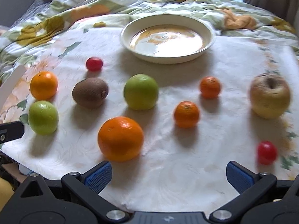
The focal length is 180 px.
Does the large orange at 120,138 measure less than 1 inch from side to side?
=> No
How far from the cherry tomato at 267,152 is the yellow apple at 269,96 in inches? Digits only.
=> 3.1
